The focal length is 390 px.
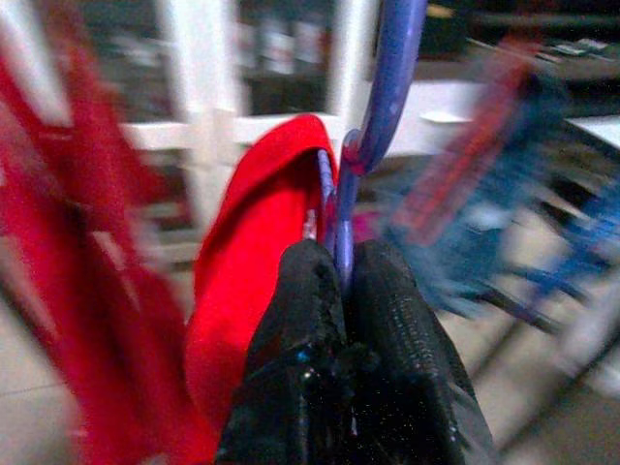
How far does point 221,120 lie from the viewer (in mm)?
889

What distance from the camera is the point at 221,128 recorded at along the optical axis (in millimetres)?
901

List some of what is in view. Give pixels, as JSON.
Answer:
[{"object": "purple plastic hanger", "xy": [373, 127]}]

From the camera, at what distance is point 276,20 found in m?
0.832

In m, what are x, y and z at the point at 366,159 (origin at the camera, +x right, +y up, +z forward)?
(0.010, 0.012, 0.071)

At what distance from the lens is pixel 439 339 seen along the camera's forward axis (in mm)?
64

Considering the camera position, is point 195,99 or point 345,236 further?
point 195,99

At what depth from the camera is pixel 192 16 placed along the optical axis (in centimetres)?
75.5

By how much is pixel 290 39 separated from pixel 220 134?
0.859 feet

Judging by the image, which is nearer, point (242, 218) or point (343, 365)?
point (343, 365)

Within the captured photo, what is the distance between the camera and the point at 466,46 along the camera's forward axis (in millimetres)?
928

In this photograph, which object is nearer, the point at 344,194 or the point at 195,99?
the point at 344,194

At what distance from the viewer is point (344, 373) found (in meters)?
0.061

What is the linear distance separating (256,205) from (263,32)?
799 mm

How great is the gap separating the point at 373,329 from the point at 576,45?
4.152 feet

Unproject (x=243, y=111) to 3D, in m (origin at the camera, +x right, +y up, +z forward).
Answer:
(-0.154, 0.273, 0.921)

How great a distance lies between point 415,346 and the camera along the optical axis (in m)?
0.061

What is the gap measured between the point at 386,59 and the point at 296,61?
0.900 metres
